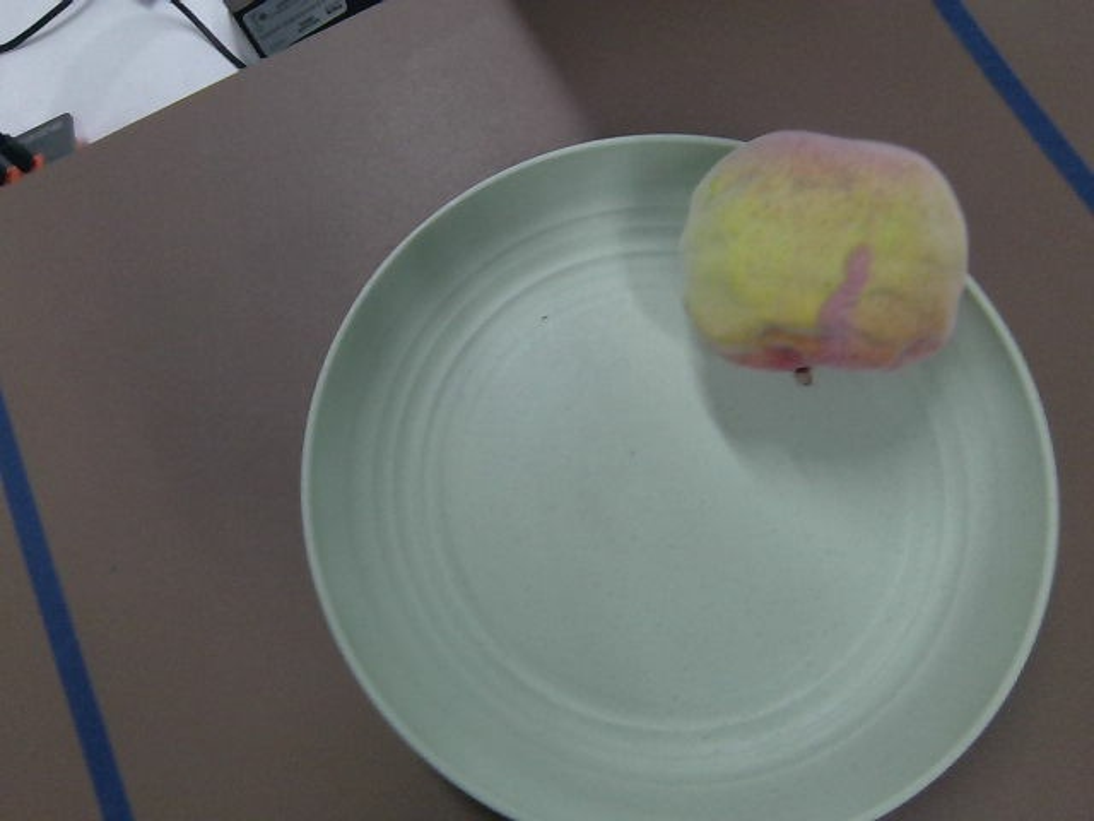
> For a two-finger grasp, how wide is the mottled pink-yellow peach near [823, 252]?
Best guess: 7.5 cm.
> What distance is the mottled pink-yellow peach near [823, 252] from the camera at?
Its depth is about 20.7 cm.
